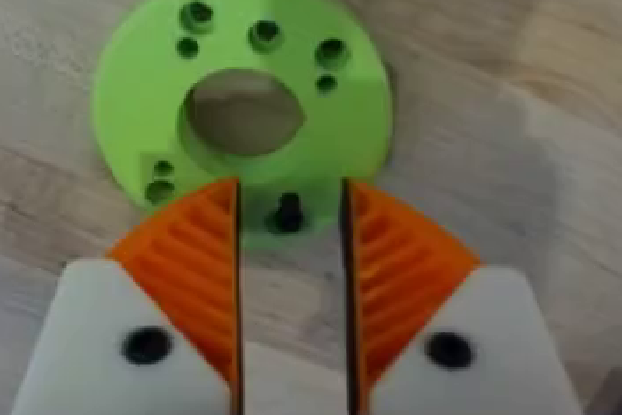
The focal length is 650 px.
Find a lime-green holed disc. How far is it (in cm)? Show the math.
Pixel: (240, 18)
Edge pixels: (106, 46), (386, 153)
Apparent span = sqrt((386 - 106)^2 + (153 - 46)^2) = 300 px
Real span ≈ 8.6 cm
Distance from the camera = focal length * real span / apparent span = 650 * 8.6 / 300 = 18.6 cm
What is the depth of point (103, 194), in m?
0.23
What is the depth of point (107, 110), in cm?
18.8
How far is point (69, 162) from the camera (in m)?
0.22
